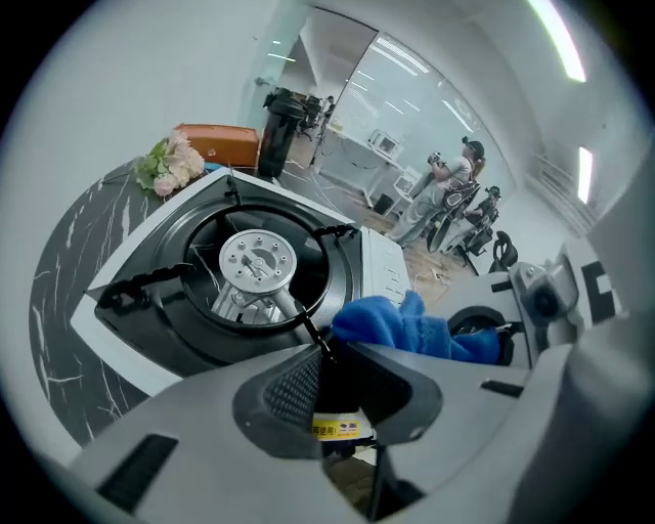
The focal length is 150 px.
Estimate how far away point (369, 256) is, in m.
0.198
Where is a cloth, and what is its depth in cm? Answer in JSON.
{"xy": [372, 319], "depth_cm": 9.0}
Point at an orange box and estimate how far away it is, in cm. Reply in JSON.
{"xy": [221, 144], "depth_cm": 28.5}
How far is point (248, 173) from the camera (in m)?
0.346
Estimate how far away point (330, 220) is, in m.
0.206
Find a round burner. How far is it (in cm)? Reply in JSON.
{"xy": [258, 261], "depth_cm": 13.4}
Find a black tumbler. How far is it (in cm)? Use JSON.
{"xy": [276, 149], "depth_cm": 32.1}
